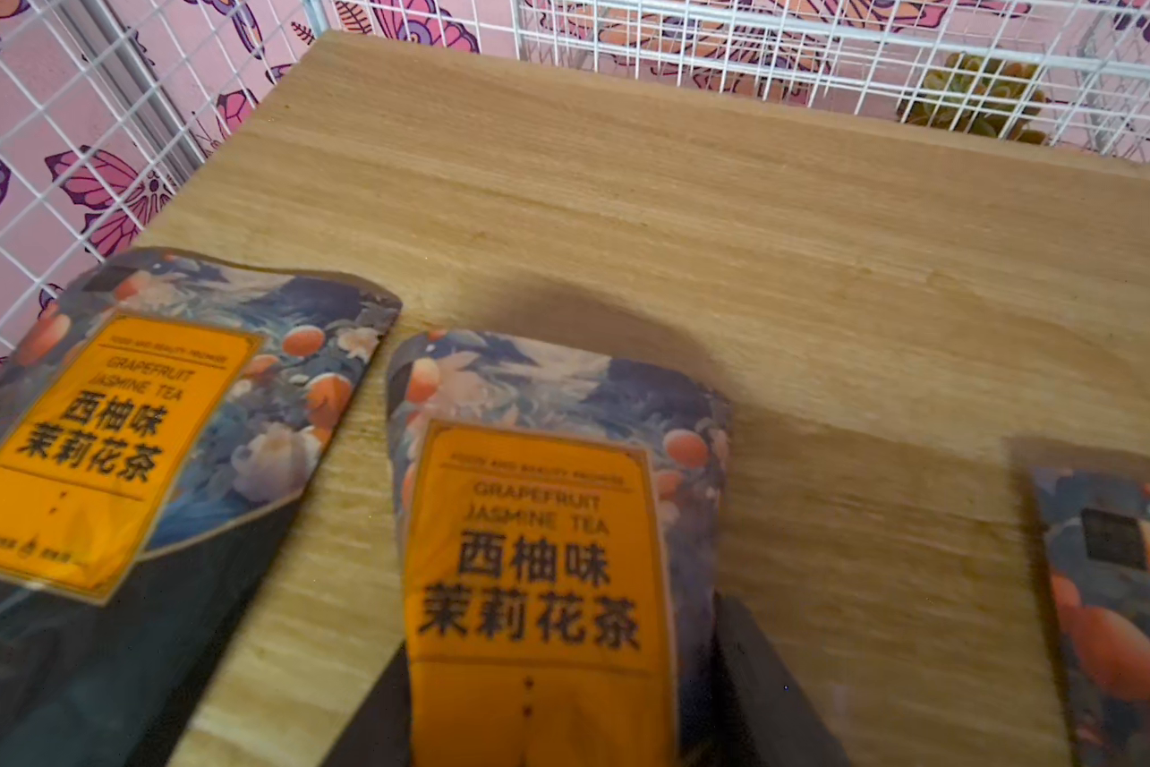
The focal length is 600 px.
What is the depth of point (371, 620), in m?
0.101
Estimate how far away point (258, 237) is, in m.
0.152
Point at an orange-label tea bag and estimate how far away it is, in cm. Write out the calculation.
Pixel: (540, 651)
Edge pixels: (407, 632), (670, 625)
Apparent size = sqrt((670 - 407)^2 + (632 - 625)^2) = 263 px
Real size: about 3.2 cm
Distance from the camera = focal length * real size / apparent size = 600 * 3.2 / 263 = 7.3 cm
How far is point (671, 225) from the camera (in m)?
0.152
